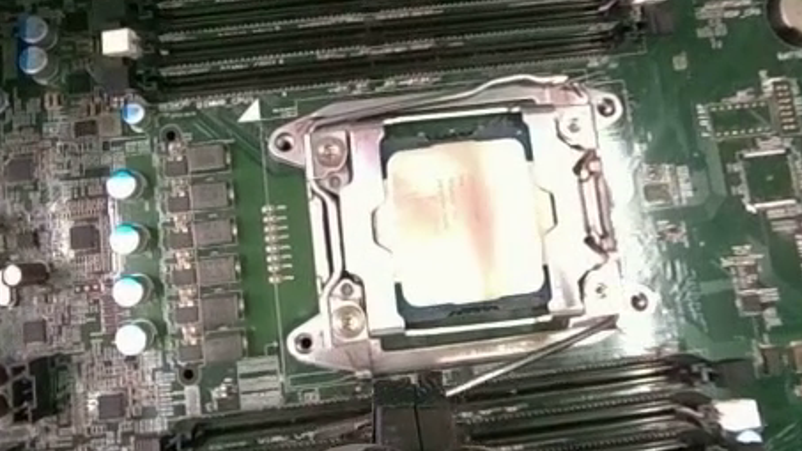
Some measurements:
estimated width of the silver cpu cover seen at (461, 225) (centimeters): 8.2
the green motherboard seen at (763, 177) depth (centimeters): 20.5
